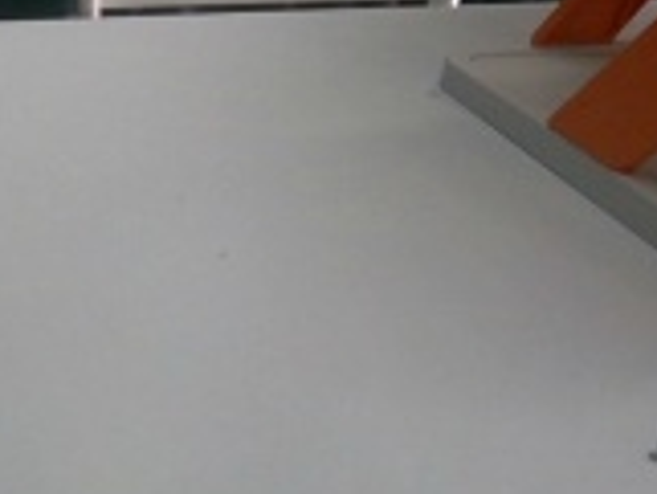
| far object the surface at (434, 247) vs the surface at (283, 22) | the surface at (283, 22) |
| nearer item, the surface at (271, 51) vs the surface at (381, 189) | the surface at (381, 189) |
| the surface at (320, 206) observed depth | 0.284 m |
| nearest to cam (the surface at (589, 491)|the surface at (585, 234)) | the surface at (589, 491) |
| direct distance the surface at (320, 206)–the surface at (589, 491) | 0.124 m |
| straight-line distance the surface at (381, 189) to the surface at (434, 247) | 0.036 m |
| direct distance the surface at (283, 22)–the surface at (585, 234) | 0.214 m |
